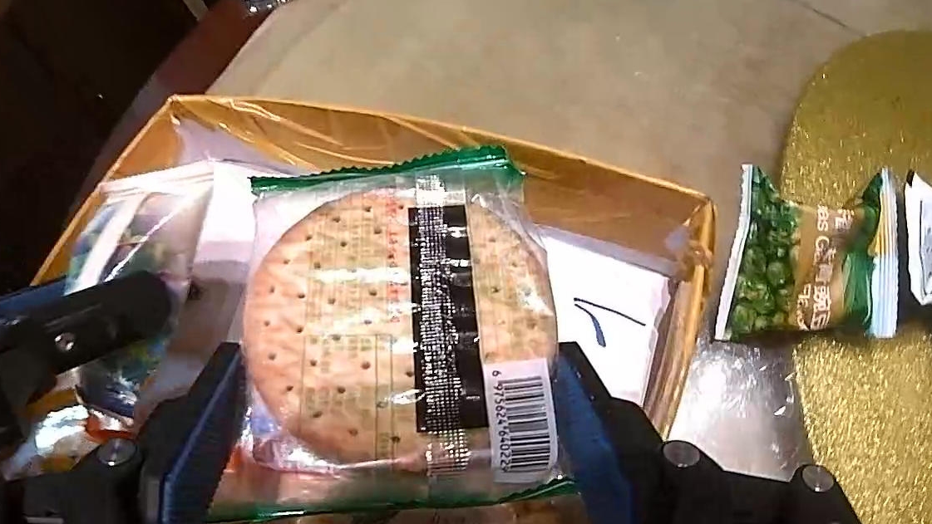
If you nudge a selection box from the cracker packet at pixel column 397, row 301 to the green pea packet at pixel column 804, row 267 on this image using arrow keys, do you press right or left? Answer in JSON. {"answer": "right"}
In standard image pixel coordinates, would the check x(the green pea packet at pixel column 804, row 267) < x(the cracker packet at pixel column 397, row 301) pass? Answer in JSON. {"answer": "no"}
